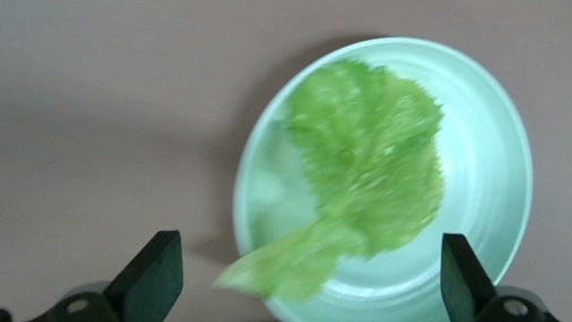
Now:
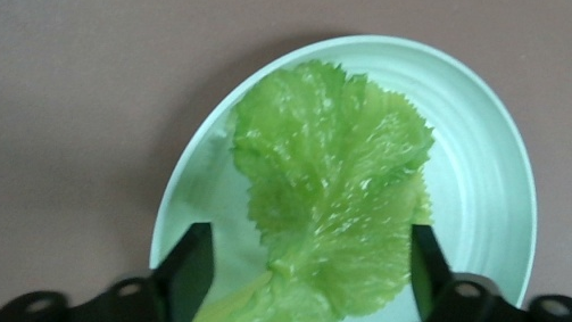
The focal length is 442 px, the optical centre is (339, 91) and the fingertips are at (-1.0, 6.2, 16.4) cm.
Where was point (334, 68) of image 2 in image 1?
[360, 64]
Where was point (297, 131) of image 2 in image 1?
[333, 113]
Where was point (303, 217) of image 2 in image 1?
[341, 176]
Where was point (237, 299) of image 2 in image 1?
[295, 236]
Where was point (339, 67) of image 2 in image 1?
[363, 63]
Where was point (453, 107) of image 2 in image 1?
[459, 88]
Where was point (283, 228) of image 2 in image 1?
[327, 183]
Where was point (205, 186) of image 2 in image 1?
[268, 155]
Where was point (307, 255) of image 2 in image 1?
[347, 204]
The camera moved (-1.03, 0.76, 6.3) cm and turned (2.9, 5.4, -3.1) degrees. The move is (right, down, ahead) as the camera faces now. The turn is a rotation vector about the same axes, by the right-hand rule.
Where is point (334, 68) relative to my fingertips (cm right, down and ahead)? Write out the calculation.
In image 1: (360, 64)
Lens distortion: small
With the camera's turn undone = (360, 64) rotated by (-2.9, -5.4, 3.1) degrees = (319, 86)
Parallax in y = 86 - 68 = 18 px
Pixels from centre = 86 - 91 = -5 px
Depth = (focal length * move down - pixels from centre * move ahead) / parallax = (442 * 0.76 - (-5) * 6.3) / 18 = (335.92 - (-31.5)) / 18 = 367.42 / 18 = 20.4 cm
Right of the camera = (x - centre x) * depth / focal length = (334 - 339) * 20.4 / 442 = -0.2 cm
Down from the camera = (y - centre y) * depth / focal length = (68 - 91) * 20.4 / 442 = -1.1 cm
Offset = (right, down, depth) - fingertips = (-0.2, -1.1, 20.4) - (-1.0, 6.2, 16.4) = (0.8, -7.3, 4.0) cm
Would the fingertips close on that exact spot? no
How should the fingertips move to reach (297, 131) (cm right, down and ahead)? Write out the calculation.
In image 1: (333, 113)
Lens distortion: small
With the camera's turn undone = (333, 113) rotated by (-2.9, -5.4, 3.1) degrees = (289, 134)
Parallax in x = 289 - 297 = -8 px, too small to triangulate
Depth by eye ≈ 19.3 cm
Right of the camera = (x - centre x) * depth / focal length = (297 - 339) * 19.3 / 442 = -1.8 cm
Down from the camera = (y - centre y) * depth / focal length = (131 - 91) * 19.3 / 442 = 1.7 cm
Offset = (right, down, depth) - fingertips = (-1.8, 1.7, 19.3) - (-1.0, 6.2, 16.4) = (-0.8, -4.5, 2.9) cm
Would the fingertips close on that exact spot? no
